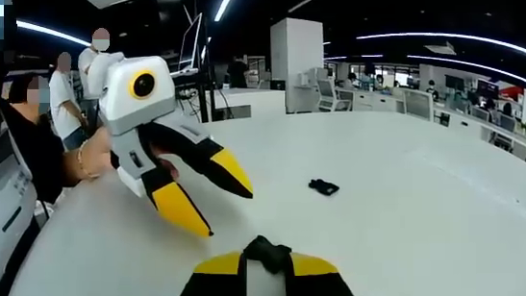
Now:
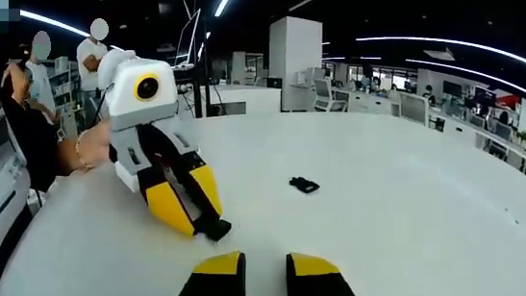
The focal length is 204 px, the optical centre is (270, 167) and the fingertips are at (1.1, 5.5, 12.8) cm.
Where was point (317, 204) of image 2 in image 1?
[333, 206]
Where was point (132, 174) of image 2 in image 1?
[135, 178]
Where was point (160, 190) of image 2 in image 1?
[168, 192]
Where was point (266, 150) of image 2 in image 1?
[278, 152]
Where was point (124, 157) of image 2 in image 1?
[126, 161]
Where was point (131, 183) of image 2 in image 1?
[136, 187]
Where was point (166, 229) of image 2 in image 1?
[177, 234]
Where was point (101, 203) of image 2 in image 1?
[107, 210]
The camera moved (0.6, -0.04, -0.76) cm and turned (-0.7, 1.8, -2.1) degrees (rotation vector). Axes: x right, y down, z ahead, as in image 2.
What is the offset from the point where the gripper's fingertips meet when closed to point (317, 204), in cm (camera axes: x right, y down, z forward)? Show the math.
Same point in image 1: (333, 206)
Lens distortion: small
Without the rotation = (333, 206) rotated by (0.7, -1.8, 2.1) degrees = (325, 205)
Disparity in x = 325 − 317 = 8 px, too small to triangulate
Depth ≈ 19.9 cm
Right of the camera ≈ 4.8 cm
Down from the camera ≈ 3.7 cm
Offset = (right, down, depth) − fingertips = (4.8, 3.7, 19.9) − (1.1, 5.5, 12.8) = (3.7, -1.8, 7.1) cm
Between the fingers? no
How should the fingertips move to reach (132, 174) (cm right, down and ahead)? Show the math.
Same point in image 1: (135, 178)
Lens distortion: too large to triangulate
Depth ≈ 14.6 cm
Right of the camera ≈ -11.9 cm
Down from the camera ≈ 0.6 cm
Offset = (right, down, depth) − fingertips = (-11.9, 0.6, 14.6) − (1.1, 5.5, 12.8) = (-13.0, -4.9, 1.8) cm
Between the fingers? no
